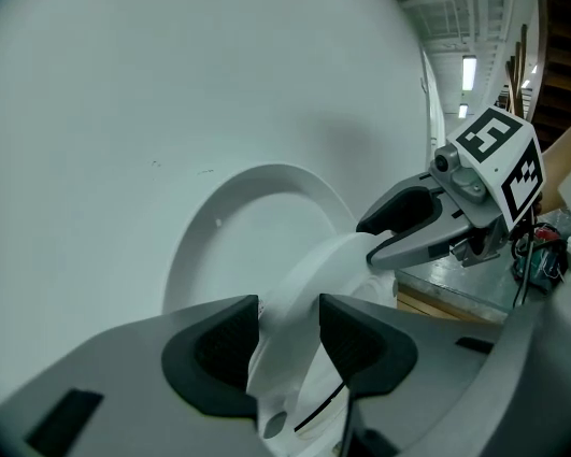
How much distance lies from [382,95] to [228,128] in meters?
0.612

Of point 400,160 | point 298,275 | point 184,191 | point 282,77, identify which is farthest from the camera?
point 400,160

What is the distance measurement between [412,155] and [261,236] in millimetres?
1086

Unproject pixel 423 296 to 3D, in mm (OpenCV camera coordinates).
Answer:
(907, 467, 853)

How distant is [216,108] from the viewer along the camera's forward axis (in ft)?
0.590

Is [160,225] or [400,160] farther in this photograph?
[400,160]

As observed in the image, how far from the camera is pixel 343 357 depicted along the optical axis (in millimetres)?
72

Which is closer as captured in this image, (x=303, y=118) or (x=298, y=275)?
(x=298, y=275)

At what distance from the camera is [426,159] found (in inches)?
45.24

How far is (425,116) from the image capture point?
95.3 centimetres

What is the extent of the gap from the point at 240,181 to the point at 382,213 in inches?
6.89

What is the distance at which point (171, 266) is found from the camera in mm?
122

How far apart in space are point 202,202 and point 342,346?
0.487ft

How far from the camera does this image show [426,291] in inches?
33.71

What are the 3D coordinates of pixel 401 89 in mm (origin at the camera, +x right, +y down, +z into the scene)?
(593, -699, 551)

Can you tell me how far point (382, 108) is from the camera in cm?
45.2

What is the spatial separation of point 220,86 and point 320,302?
0.280m

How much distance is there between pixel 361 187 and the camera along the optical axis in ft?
1.503

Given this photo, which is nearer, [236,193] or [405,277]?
[236,193]

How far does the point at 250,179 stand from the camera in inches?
7.41

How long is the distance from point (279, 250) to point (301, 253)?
47mm

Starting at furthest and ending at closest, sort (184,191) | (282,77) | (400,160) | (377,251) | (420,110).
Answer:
1. (420,110)
2. (400,160)
3. (282,77)
4. (184,191)
5. (377,251)

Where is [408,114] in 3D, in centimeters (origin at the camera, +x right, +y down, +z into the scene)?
(68.1, -62.3, 64.5)
